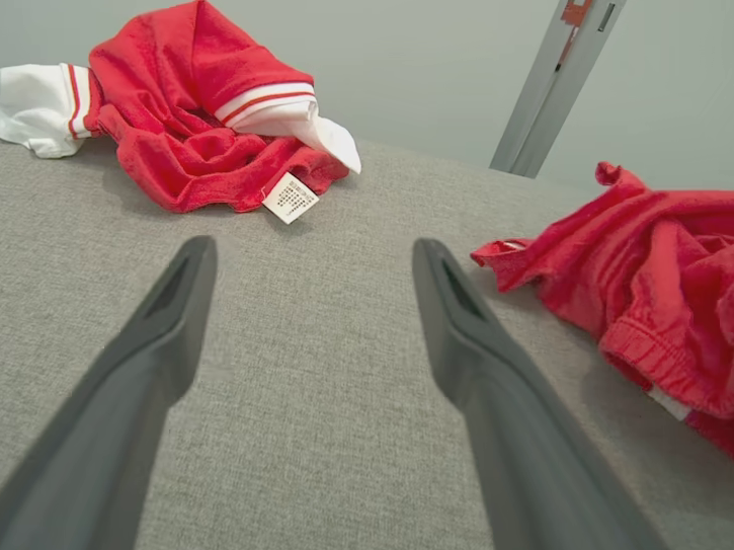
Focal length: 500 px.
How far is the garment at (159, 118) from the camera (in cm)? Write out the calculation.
Physical size ≈ 19.9 cm
Endpoints: (31, 148), (312, 84)
Apparent size = √((312 - 31)² + (148 - 84)²) = 288 px
Distance = focal length · physical size / apparent size = 500 · 19.9 / 288 = 34.5 cm
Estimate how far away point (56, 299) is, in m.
0.240
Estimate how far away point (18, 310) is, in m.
0.232
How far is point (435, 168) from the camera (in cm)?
43.0
